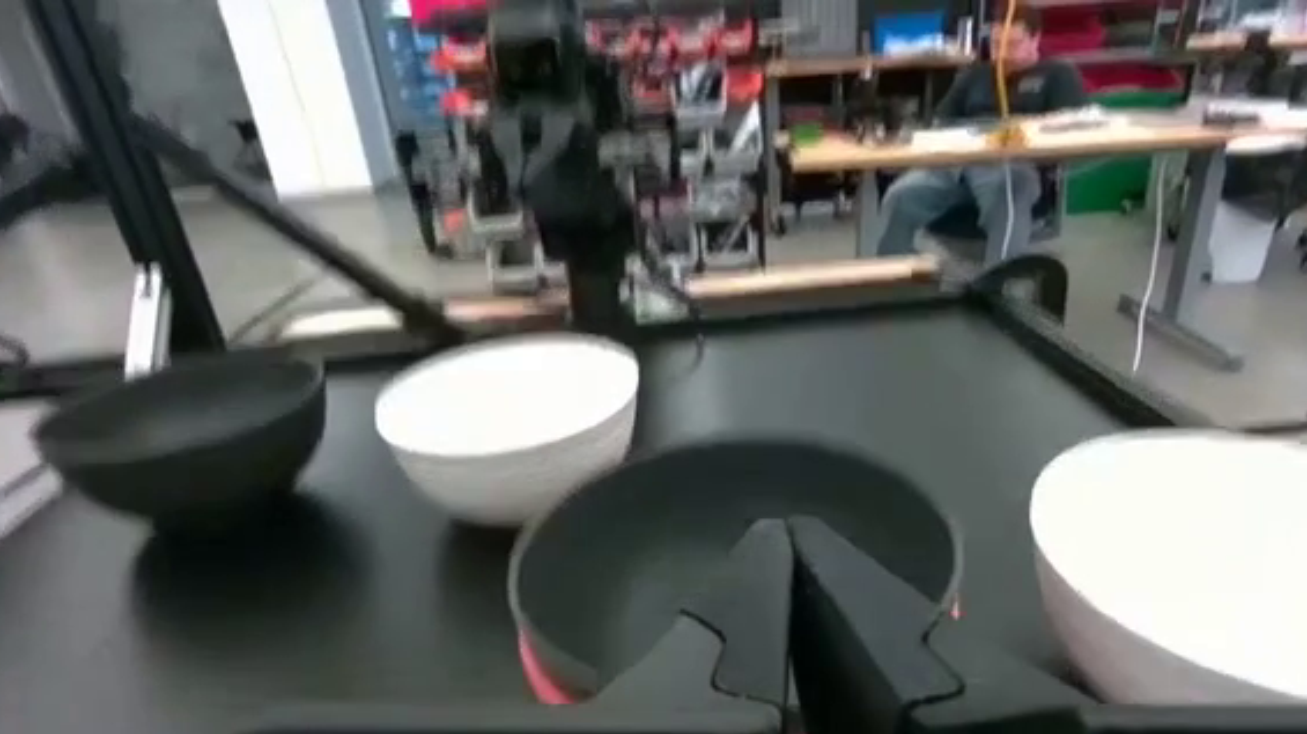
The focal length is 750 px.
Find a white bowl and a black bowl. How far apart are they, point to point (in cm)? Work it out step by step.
White bowl: at (505, 420), depth ~ 47.7 cm
Black bowl: at (181, 448), depth ~ 38.0 cm
Gap in the image plane ~ 14.1 cm
Depth gap = 47.7 - 38.0 = 9.7 cm
Total distance = sqrt(gap in the image plane**2 + depth gap**2) = sqrt(14.1**2 + 9.7**2) = 17.1 cm
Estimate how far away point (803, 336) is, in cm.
64.7
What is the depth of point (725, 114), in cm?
206.6
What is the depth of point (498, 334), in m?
0.68
